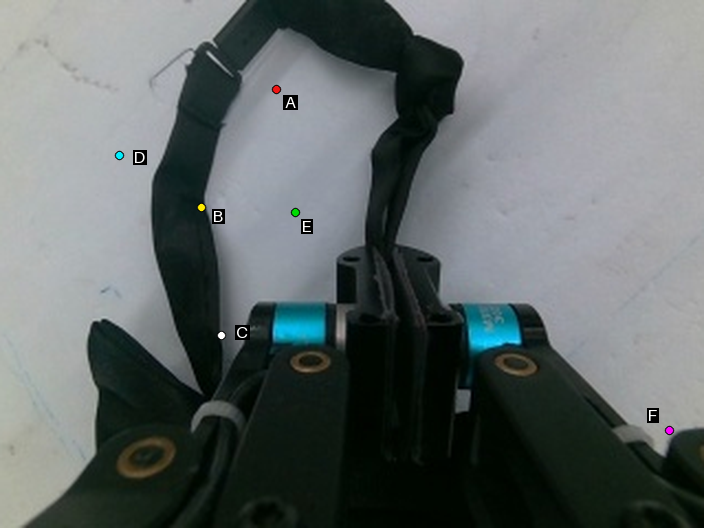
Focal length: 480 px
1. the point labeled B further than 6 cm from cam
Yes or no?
yes
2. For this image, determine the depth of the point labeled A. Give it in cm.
12.9
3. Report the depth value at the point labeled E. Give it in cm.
12.2
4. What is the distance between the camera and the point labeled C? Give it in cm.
12.1
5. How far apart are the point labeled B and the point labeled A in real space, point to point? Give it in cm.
3.8
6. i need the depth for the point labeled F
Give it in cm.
9.8
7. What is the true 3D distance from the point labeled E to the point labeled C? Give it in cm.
3.7
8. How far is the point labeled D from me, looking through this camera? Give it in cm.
13.7
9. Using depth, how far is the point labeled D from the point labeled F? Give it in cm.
15.3
